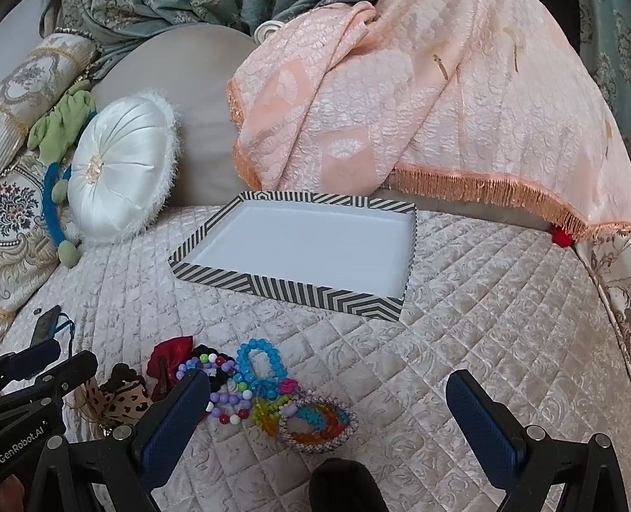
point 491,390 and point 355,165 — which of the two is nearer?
point 491,390

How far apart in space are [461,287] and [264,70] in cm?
54.2

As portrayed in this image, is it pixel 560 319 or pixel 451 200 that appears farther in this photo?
pixel 451 200

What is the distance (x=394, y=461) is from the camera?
17.2 centimetres

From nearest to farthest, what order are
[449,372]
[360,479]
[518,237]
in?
[360,479], [449,372], [518,237]

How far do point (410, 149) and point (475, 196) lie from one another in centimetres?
14.2

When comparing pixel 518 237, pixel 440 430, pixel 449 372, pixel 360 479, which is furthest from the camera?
pixel 518 237

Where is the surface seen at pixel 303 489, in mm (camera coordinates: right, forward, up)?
(-11, 159, -176)

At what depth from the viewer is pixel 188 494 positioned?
6.03 inches

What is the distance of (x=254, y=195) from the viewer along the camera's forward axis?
0.536 metres

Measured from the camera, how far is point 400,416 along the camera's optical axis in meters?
0.207

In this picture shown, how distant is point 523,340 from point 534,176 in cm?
31.6

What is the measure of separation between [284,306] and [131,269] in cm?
32.7

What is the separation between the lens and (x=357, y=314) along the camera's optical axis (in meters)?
0.307

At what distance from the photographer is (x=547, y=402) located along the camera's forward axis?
179mm

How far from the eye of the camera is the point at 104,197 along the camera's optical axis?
0.491 m

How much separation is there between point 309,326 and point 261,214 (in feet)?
0.927

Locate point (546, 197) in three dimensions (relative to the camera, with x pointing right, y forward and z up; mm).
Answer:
(423, 384, 126)

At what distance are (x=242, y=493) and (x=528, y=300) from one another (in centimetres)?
39.2

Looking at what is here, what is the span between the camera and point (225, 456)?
0.607 ft

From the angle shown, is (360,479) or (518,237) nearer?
(360,479)

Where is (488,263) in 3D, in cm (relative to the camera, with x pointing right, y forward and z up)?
(25.4, 35.8, -0.5)

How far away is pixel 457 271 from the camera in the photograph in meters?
0.351
